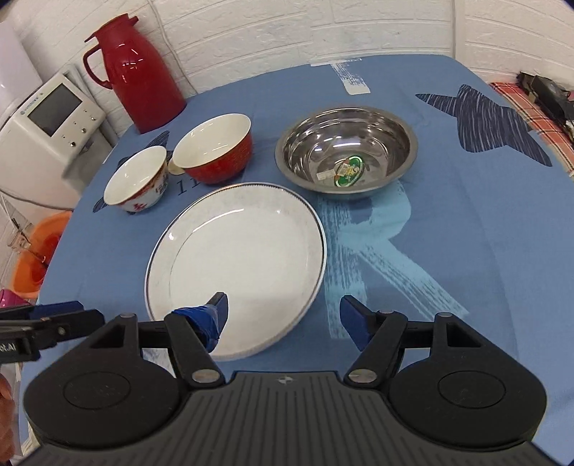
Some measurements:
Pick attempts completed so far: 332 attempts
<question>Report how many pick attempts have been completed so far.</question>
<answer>332 attempts</answer>
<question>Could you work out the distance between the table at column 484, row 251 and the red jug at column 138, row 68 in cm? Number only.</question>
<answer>67.3</answer>
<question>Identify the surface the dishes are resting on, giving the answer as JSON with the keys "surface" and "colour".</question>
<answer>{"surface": "table", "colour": "blue"}</answer>
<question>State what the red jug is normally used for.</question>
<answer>Holding and pouring liquids</answer>
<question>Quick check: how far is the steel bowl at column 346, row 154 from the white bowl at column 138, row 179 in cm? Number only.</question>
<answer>31.2</answer>
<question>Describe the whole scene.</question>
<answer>A white plate, a shiny metal bowl and two small bowls with white insides sit on a blue surface, with a red jug behind them. A white brick wall runs along the back. Dark gripper fingers with blue tips reach in from the bottom of the view.</answer>
